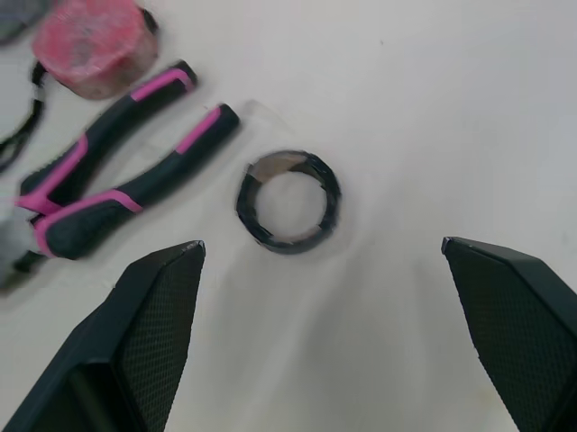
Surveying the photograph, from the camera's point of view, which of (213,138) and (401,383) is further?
(213,138)

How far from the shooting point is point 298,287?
0.144 m

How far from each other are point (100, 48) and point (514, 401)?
21.6 centimetres

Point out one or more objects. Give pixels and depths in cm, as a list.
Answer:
- tape roll [244, 205]: 14.4 cm

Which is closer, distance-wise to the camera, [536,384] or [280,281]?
[536,384]

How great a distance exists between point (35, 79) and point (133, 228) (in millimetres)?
114

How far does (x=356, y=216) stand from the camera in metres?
0.150

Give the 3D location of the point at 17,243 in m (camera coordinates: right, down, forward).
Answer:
(-0.120, 0.011, 0.154)

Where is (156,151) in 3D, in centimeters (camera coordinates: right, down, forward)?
(-6.7, -3.3, 17.7)

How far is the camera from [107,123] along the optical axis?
16.8cm

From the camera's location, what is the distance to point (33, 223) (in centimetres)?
15.5

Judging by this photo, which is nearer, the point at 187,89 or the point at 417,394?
the point at 417,394

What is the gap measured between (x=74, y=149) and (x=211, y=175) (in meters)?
0.065

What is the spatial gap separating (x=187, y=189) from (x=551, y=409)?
0.148 m

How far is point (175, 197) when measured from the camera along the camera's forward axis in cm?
16.5

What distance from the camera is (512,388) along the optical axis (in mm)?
71

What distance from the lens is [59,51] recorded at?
18.0 centimetres

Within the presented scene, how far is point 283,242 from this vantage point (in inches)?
5.41
